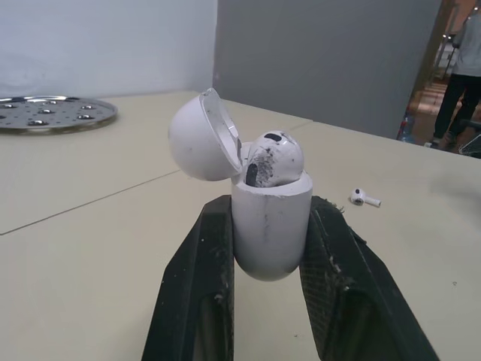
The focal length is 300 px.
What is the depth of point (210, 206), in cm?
8.0
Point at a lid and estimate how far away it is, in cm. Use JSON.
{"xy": [204, 143], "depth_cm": 6.8}
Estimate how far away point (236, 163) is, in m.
0.071
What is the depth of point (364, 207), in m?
0.281
